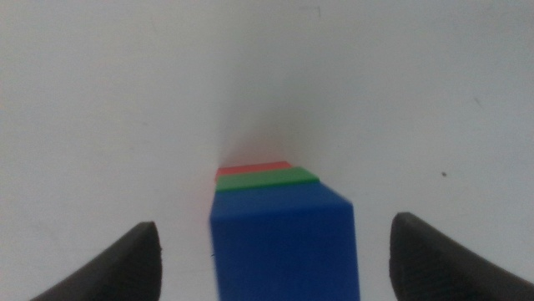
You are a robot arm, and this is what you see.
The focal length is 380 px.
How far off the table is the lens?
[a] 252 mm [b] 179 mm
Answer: a
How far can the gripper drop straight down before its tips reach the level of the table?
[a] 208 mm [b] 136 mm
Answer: b
